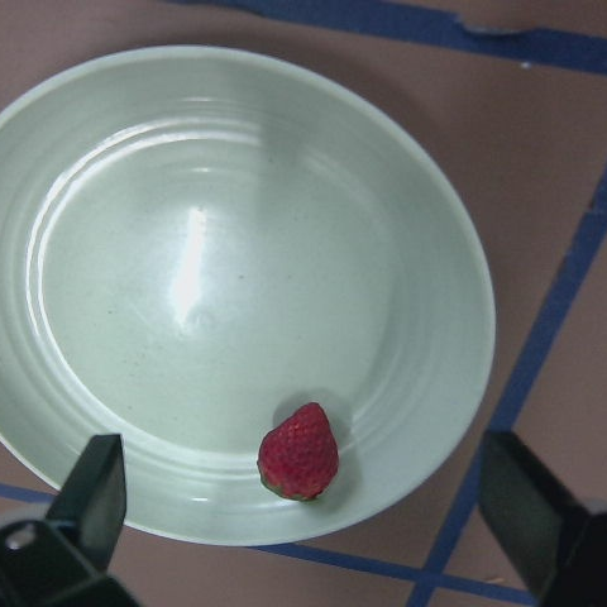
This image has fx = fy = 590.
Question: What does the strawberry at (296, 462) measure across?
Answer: In reality, the strawberry at (296, 462) is 0.034 m wide.

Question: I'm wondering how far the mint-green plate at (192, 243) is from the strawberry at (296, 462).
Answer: The vector from the strawberry at (296, 462) to the mint-green plate at (192, 243) has a length of 0.091 m.

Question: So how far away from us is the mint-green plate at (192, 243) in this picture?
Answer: The scene depth at the mint-green plate at (192, 243) is 0.210 m.

